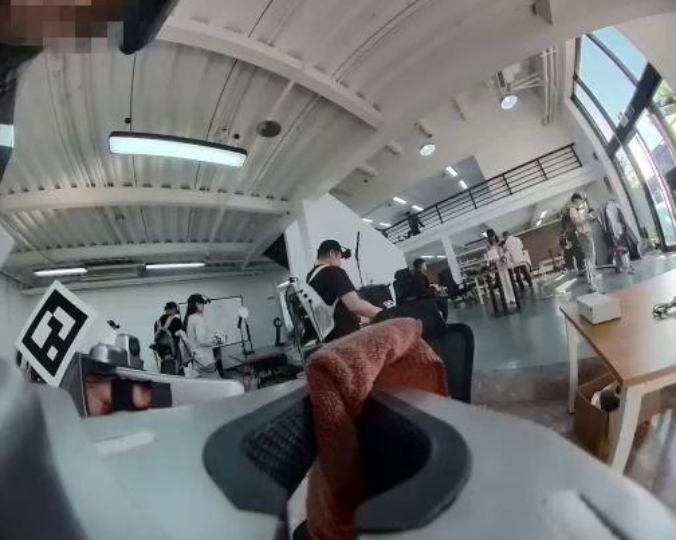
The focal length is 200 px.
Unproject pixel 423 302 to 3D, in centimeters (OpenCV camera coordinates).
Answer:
(39.4, 14.7, 88.8)

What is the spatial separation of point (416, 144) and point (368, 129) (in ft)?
21.334

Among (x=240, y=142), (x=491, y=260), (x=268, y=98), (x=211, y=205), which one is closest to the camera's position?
(x=268, y=98)

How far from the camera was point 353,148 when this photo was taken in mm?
2134

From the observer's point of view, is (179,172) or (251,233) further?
(251,233)

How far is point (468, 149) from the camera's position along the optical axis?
18.656ft

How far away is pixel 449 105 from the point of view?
5137mm

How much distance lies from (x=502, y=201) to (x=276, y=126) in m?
6.687

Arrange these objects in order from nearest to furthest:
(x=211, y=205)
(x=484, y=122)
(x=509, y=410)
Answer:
1. (x=509, y=410)
2. (x=211, y=205)
3. (x=484, y=122)

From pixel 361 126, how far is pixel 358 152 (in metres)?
0.289

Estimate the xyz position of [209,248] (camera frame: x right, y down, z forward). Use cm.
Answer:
(-274.4, -48.2, 398.7)

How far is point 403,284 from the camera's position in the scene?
3.291 meters

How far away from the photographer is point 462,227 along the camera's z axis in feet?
20.133

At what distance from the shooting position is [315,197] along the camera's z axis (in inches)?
114.50

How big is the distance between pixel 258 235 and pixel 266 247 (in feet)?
1.039

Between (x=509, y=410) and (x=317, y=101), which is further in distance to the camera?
(x=317, y=101)

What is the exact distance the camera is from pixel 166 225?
298.5 centimetres

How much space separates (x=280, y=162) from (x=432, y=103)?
1861 mm

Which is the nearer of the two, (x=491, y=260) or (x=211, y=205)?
(x=211, y=205)

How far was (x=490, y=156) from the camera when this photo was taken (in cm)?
528.3

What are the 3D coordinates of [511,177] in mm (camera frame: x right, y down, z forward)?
(5381, -2986, 4891)

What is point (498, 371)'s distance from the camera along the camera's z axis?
129.2 cm

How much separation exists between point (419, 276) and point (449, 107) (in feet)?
20.898
